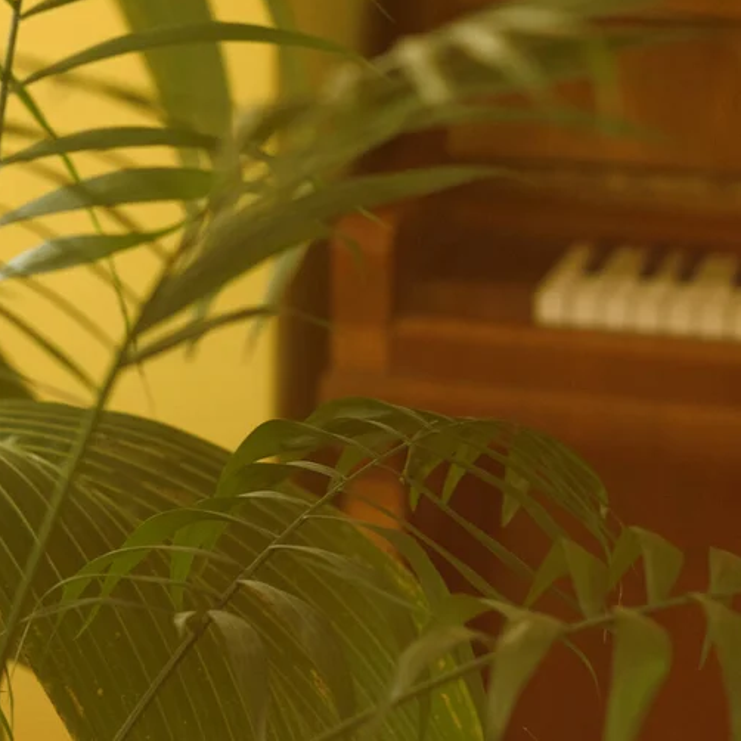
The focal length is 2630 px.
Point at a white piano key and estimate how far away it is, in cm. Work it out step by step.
Pixel: (622, 288)
Endpoints: (610, 329), (632, 248)
Span in pixels = √((632 − 610)² + (329 − 248)²) = 84 px
Physical span ≈ 8.5 cm
Depth = focal length × physical span ÷ span in pixels = 2630 × 8.5 ÷ 84 = 266.1 cm
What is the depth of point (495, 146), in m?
2.894
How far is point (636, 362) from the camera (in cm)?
260.6
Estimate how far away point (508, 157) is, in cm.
289.3
